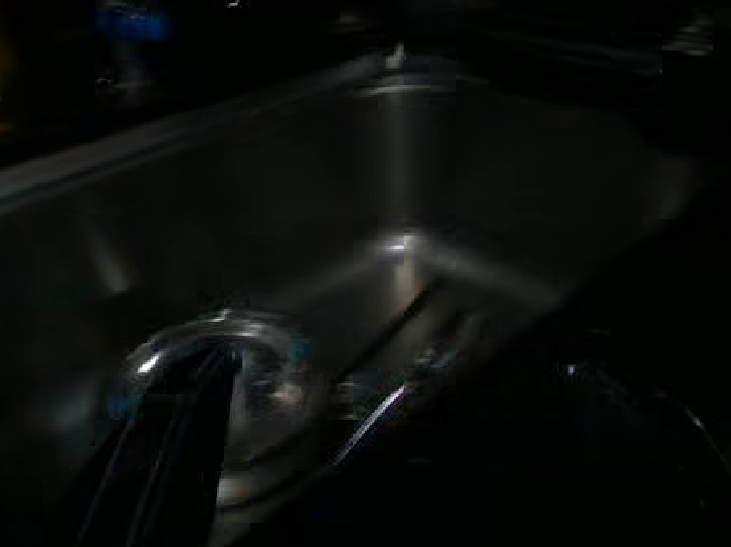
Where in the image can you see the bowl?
[266, 398]

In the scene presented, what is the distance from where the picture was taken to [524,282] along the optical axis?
0.528m

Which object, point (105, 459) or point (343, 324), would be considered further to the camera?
point (343, 324)

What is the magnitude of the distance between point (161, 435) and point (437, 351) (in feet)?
1.432

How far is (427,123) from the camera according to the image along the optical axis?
54.4cm

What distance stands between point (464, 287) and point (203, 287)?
21.7cm

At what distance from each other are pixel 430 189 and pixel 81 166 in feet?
0.942

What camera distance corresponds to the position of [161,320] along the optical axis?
483 millimetres

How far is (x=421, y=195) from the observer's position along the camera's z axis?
0.579 m

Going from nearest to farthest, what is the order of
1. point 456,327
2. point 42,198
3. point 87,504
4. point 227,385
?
point 87,504
point 227,385
point 42,198
point 456,327

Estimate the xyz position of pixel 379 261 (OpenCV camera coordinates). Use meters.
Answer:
(0.012, -0.011, 0.608)

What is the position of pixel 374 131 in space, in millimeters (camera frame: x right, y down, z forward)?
(7, -117, 540)

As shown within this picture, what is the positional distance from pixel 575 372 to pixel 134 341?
425mm

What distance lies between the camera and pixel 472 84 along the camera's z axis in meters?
0.515

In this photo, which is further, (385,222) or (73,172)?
(385,222)

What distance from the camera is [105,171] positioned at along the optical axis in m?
0.405

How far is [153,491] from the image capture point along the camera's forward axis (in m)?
0.071

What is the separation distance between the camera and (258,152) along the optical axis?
47.8 centimetres
